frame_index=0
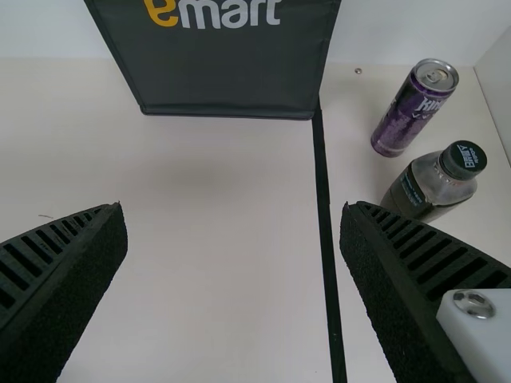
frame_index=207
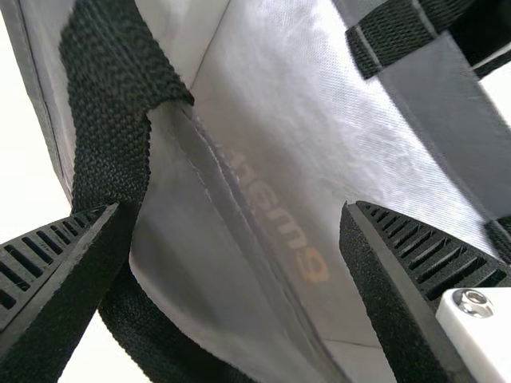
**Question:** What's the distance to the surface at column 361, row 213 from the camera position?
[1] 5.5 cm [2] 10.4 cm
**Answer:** [2]

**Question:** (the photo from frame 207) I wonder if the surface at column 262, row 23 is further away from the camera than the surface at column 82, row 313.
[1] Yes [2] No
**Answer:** [1]

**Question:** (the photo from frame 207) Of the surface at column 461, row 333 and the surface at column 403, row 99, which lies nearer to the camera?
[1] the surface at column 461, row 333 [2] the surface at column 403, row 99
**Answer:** [1]

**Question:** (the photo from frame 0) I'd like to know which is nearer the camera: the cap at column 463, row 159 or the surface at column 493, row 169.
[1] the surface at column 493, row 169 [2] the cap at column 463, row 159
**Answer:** [2]

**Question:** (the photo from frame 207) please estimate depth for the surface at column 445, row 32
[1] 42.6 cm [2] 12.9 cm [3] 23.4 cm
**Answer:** [2]

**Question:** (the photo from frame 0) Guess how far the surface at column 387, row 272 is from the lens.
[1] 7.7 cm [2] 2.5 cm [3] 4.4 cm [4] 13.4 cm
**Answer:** [1]

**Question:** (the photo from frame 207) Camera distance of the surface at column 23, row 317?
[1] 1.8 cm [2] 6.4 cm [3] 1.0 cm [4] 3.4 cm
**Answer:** [2]

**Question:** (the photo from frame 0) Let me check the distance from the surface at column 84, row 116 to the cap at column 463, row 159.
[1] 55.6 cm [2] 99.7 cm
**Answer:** [1]

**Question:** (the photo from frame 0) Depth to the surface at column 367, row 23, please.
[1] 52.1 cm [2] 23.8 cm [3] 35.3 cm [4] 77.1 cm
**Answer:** [1]

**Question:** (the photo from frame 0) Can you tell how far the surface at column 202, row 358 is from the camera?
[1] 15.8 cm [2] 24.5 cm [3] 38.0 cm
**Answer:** [3]

